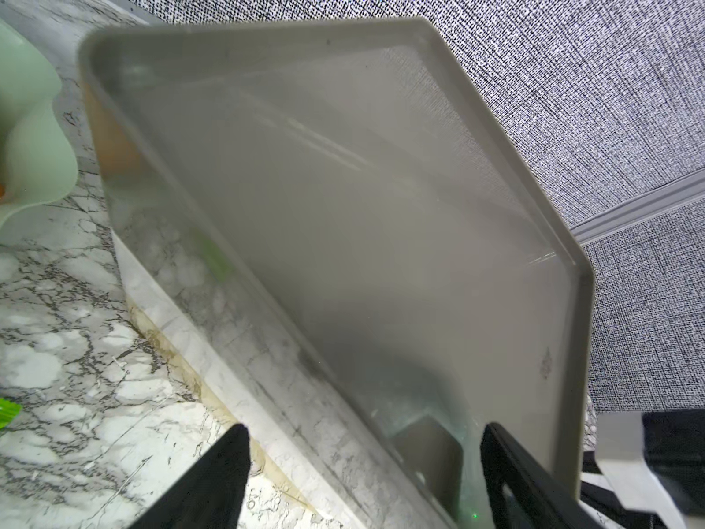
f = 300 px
Does the end effector need a leftward or rightward shift to align with the green plate @ (9, 78)?

Left.

What's the gripper-frame vertical offset between the gripper's line and the green plate @ (9, 78)?

Up 104 mm.

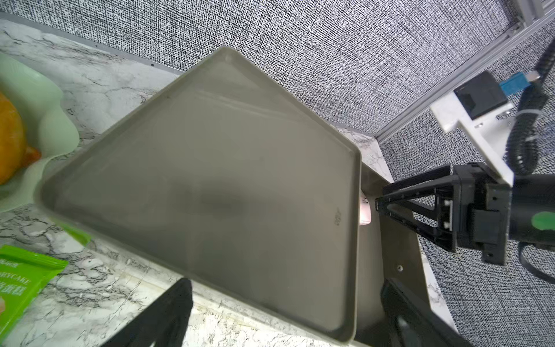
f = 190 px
Does the end effector need a leftward or rightward shift to align with the wavy pale green bowl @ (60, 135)?

Left.

What's the gripper-frame vertical offset between the gripper's line and the wavy pale green bowl?

Up 23 mm.

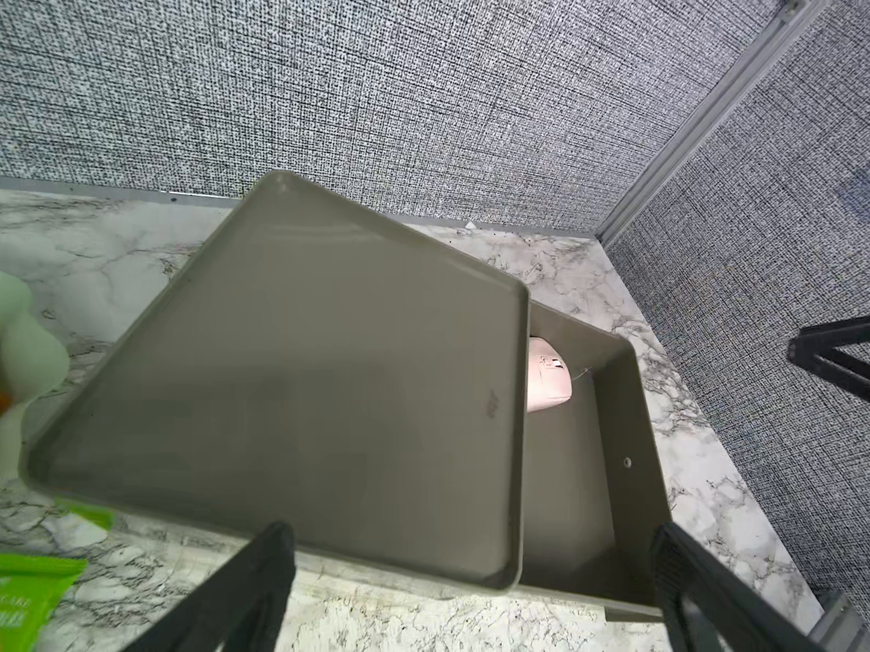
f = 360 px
Does the end effector need a leftward or rightward shift to align with the wavy pale green bowl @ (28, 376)?

Left.

